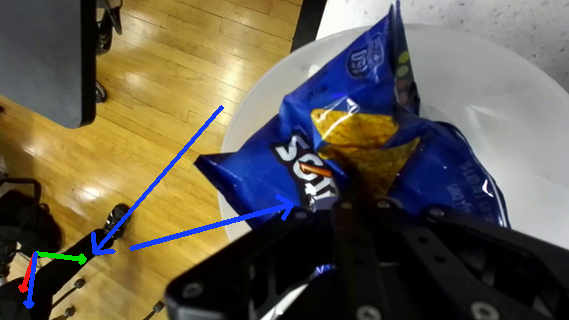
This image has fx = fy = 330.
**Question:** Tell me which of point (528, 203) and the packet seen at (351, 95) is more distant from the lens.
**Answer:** Point (528, 203).

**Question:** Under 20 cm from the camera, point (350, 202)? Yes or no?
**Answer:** Yes.

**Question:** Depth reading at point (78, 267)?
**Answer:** About 185.7 cm.

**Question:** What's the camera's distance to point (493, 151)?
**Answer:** About 20.1 cm.

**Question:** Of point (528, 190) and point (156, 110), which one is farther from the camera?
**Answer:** Point (156, 110).

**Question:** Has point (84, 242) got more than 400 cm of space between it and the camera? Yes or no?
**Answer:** No.

